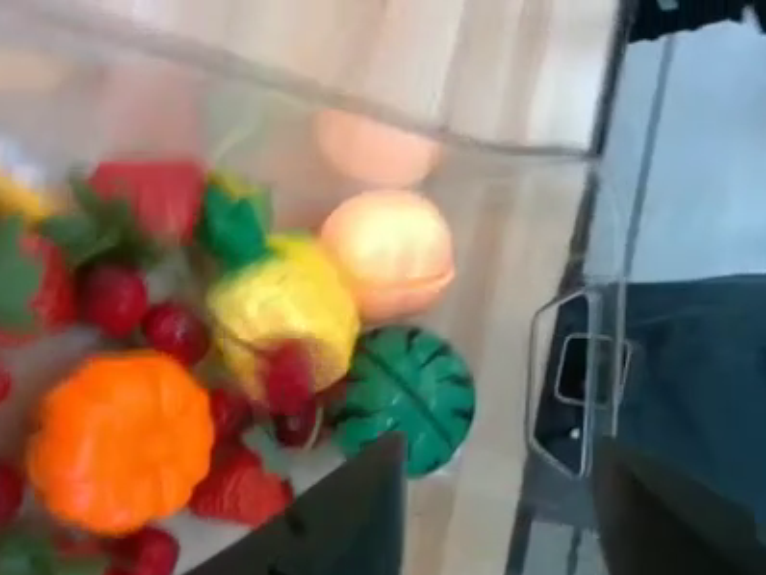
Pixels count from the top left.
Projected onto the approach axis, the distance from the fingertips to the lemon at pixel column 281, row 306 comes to 9.6 centimeters.
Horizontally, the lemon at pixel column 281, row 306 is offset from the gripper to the left.
